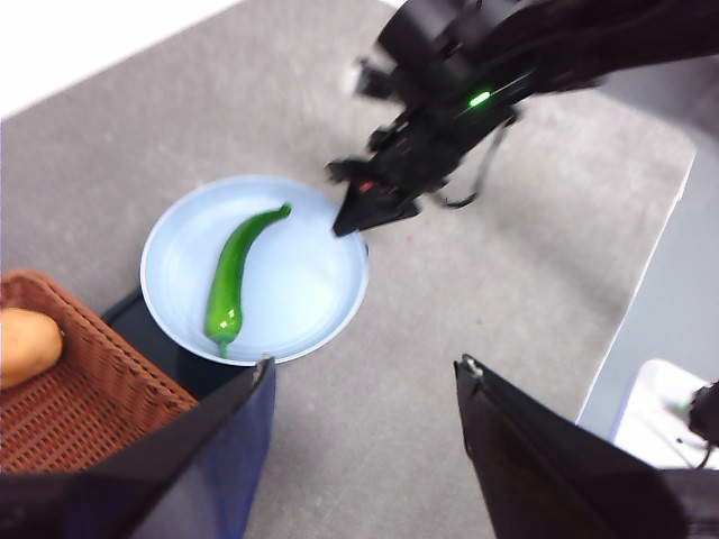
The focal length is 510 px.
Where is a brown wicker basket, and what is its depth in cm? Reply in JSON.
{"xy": [103, 398], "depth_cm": 45.3}
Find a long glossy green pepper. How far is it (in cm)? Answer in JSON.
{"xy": [223, 319], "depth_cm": 47.3}
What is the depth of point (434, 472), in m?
0.456
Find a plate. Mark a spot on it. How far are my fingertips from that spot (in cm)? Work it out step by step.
Where the fingertips would meet: pixel (367, 373), depth ≈ 13.3 cm
Plate: pixel (306, 274), depth ≈ 55.3 cm
Ahead = object depth - fingertip depth = 55.3 - 13.3 = 42.0 cm
Right of the fingertips ≈ -6.7 cm
Down from the fingertips ≈ -2.2 cm
Distance = sqrt(ahead^2 + right^2 + down^2) = sqrt(42.0^2 + (-6.7)^2 + (-2.2)^2) = 42.6 cm
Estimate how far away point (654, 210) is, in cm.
69.4
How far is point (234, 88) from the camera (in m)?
0.761
